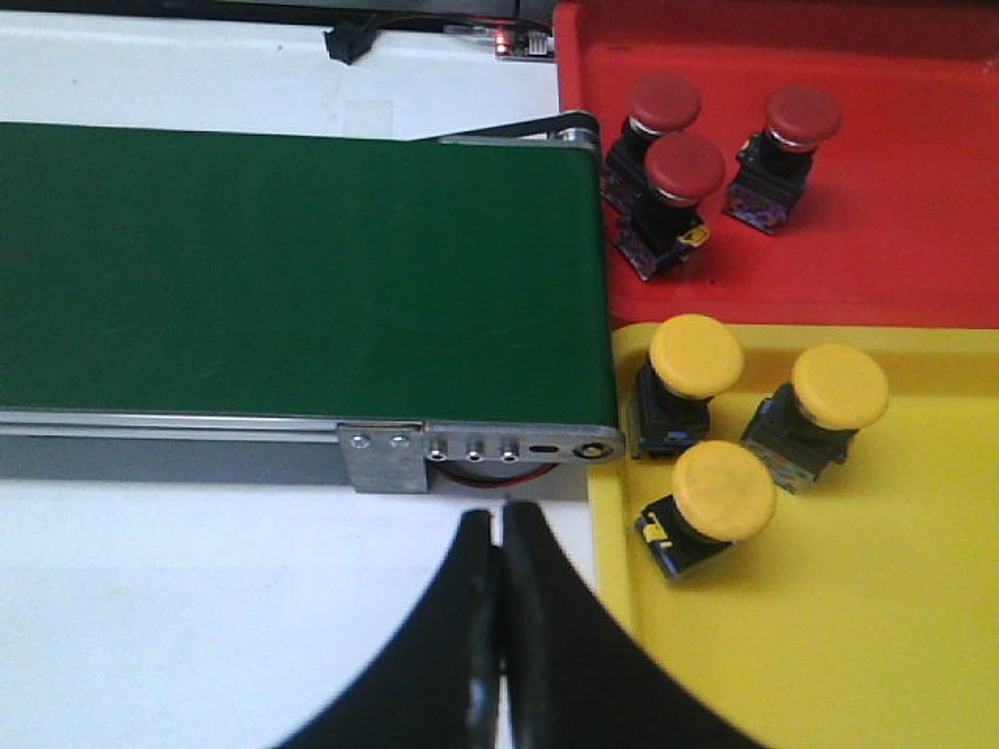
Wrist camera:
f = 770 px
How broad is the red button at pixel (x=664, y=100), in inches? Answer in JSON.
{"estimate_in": 1.4}
